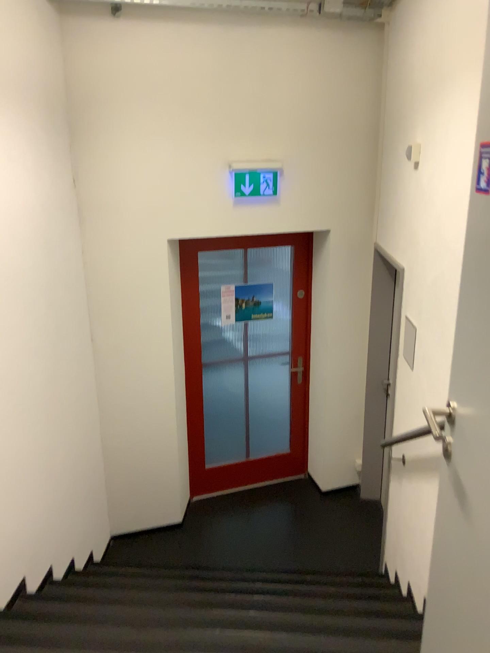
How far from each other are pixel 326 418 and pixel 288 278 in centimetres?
112

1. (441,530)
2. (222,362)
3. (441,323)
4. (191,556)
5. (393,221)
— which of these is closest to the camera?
(441,530)

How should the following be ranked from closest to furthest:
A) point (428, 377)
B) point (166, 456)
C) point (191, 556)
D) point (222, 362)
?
point (428, 377), point (191, 556), point (166, 456), point (222, 362)

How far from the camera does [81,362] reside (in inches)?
127

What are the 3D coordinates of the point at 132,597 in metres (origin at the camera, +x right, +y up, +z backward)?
(-0.50, -1.26, -2.45)

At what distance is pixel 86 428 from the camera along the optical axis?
11.0 feet

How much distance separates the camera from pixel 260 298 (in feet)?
13.4

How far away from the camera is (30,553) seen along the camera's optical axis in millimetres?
2562

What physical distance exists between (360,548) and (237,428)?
4.16ft

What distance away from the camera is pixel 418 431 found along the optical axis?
255 centimetres

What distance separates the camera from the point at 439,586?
116 centimetres

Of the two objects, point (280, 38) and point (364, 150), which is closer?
point (280, 38)

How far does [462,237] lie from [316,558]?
9.11 ft

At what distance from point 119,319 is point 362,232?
5.90 ft

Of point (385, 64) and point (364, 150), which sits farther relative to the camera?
point (364, 150)

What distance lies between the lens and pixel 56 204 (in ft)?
9.34

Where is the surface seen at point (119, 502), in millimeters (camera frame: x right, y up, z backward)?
(-856, -1264, -3732)

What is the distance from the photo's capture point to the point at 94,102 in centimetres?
305

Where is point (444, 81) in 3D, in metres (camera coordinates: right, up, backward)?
(0.78, 0.93, -2.11)

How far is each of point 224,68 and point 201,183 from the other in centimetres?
68

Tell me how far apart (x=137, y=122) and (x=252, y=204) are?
0.86m

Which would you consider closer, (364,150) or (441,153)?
(441,153)

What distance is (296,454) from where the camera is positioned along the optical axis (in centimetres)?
449
